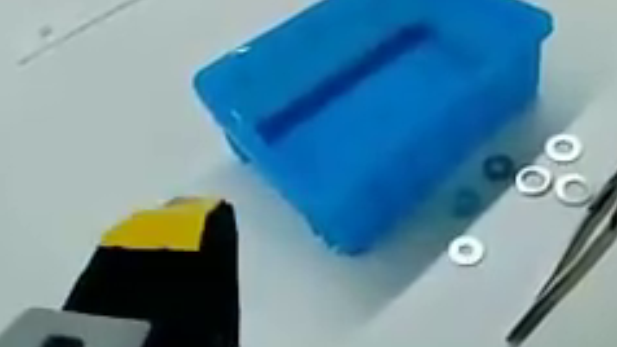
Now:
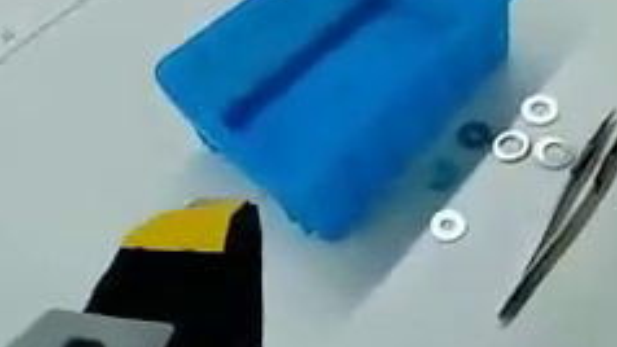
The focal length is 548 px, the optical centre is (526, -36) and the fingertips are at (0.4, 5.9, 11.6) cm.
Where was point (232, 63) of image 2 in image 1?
[271, 79]
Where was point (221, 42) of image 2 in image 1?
[262, 59]
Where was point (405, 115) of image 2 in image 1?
[433, 143]
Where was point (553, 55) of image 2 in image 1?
[580, 97]
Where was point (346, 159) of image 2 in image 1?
[372, 180]
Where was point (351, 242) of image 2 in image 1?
[372, 258]
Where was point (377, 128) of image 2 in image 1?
[405, 153]
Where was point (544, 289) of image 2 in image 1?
[554, 317]
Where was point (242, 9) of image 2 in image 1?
[283, 29]
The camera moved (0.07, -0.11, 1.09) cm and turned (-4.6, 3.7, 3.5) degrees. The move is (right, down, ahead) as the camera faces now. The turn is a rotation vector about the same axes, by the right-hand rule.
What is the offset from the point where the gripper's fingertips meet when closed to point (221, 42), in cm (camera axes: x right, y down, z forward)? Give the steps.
In image 1: (262, 59)
Lens distortion: too large to triangulate
Depth ≈ 25.5 cm
Right of the camera ≈ -16.1 cm
Down from the camera ≈ 4.2 cm
Offset = (right, down, depth) - fingertips = (-16.1, 4.2, 25.5) - (0.4, 5.9, 11.6) = (-16.5, -1.7, 13.9) cm
Between the fingers? no
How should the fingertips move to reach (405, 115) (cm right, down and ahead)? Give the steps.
In image 1: (433, 143)
Lens distortion: too large to triangulate
Depth ≈ 23.1 cm
Right of the camera ≈ -5.3 cm
Down from the camera ≈ 6.7 cm
Offset = (right, down, depth) - fingertips = (-5.3, 6.7, 23.1) - (0.4, 5.9, 11.6) = (-5.7, 0.8, 11.5) cm
Between the fingers? no
